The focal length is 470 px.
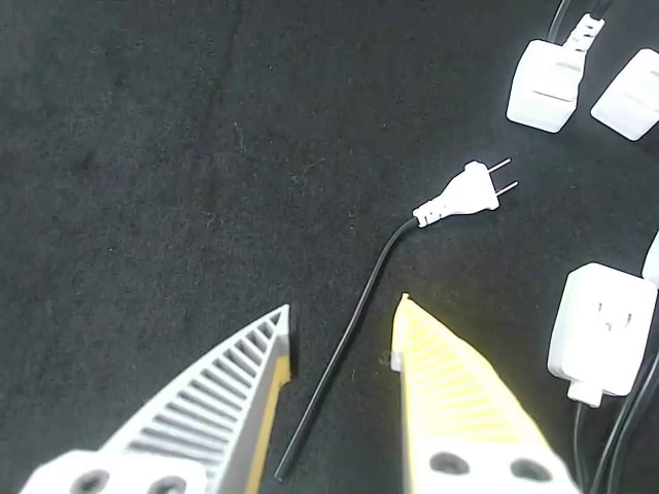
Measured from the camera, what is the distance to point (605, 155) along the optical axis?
248 millimetres

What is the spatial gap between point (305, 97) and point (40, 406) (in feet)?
0.61

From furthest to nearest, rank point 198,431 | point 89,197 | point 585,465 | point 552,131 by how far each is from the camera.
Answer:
point 552,131, point 89,197, point 585,465, point 198,431

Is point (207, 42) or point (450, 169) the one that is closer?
point (450, 169)

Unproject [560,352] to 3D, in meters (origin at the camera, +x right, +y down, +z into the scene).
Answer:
(0.098, 0.045, 0.191)

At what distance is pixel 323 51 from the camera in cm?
26.5

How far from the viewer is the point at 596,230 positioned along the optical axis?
23.0 centimetres

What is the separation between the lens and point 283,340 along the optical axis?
0.375 feet

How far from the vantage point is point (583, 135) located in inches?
9.97

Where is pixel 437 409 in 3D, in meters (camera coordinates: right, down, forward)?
(0.023, 0.032, 0.090)

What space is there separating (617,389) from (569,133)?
13.7 centimetres

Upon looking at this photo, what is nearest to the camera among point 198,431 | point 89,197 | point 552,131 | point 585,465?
point 198,431

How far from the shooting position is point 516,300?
0.696 feet

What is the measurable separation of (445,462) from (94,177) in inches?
8.08

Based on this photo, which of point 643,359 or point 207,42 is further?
point 207,42

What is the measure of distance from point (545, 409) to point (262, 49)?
0.23 metres

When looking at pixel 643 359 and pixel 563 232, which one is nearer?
pixel 643 359

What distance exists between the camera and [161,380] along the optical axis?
188 millimetres

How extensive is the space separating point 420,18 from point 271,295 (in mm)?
193

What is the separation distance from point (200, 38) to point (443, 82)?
0.14 m

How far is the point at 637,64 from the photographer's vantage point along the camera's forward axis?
0.802 ft

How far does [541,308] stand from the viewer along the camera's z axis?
0.21m

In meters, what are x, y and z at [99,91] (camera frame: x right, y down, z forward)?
(-0.113, -0.077, 0.243)
